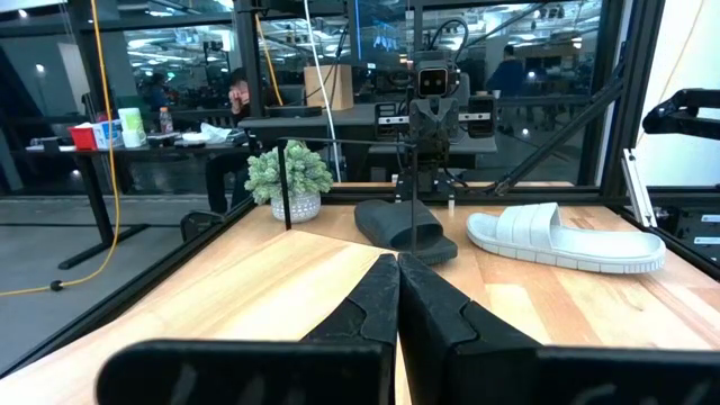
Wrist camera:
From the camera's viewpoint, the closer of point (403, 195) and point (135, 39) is point (403, 195).
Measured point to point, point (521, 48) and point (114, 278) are 11.4 feet apart.
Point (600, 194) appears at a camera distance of 2.4 feet.
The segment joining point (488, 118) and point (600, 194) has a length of 1.1 feet.
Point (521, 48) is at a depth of 10.1 feet.
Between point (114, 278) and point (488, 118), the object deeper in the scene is point (114, 278).
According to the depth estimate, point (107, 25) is 10.8 feet from the camera.
